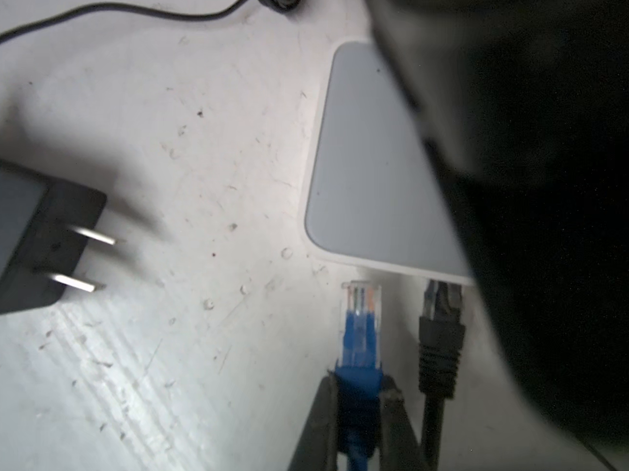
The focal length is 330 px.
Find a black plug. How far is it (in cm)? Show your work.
Pixel: (442, 317)
Opposite edges: (418, 379), (456, 379)
Size in the image = 456 - 418 = 38 px
Real size ≈ 1.2 cm
Depth = focal length · real size / size in the image = 330 · 1.2 / 38 = 10.4 cm
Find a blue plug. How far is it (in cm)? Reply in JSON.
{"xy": [362, 303], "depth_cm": 9.4}
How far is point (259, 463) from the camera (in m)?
0.104
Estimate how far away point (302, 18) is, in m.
0.128
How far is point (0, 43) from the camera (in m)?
0.106
